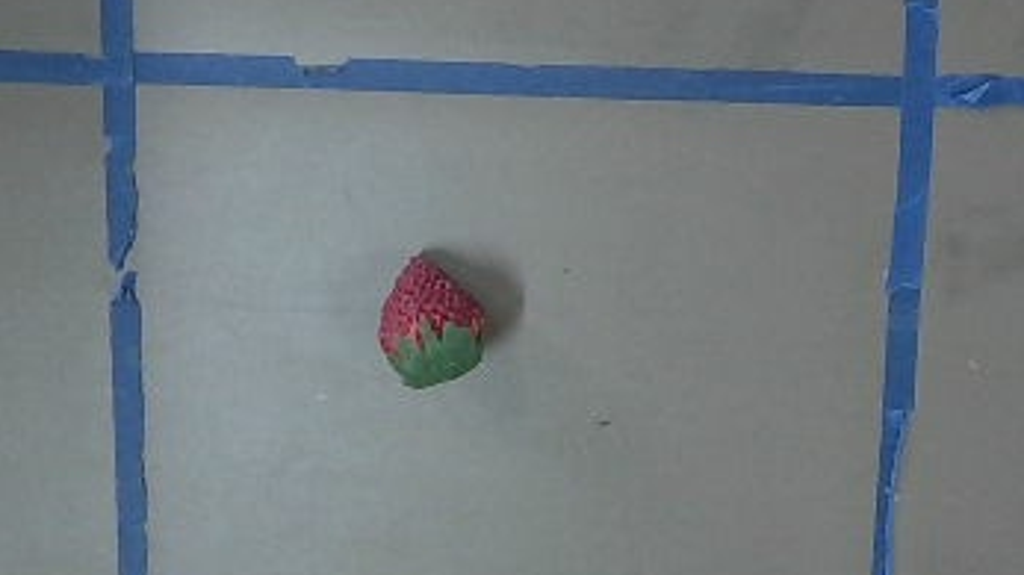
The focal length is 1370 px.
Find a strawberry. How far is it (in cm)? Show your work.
Position in the image: (426, 331)
Edge pixels: (392, 293), (467, 368)
Apparent span = √((467 − 392)² + (368 − 293)²) = 106 px
Actual span ≈ 3.2 cm
Depth = focal length × actual span / apparent span = 1370 × 3.2 / 106 = 41.4 cm
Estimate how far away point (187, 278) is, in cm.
42.6
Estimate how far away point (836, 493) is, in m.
0.435
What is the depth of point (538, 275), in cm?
42.5
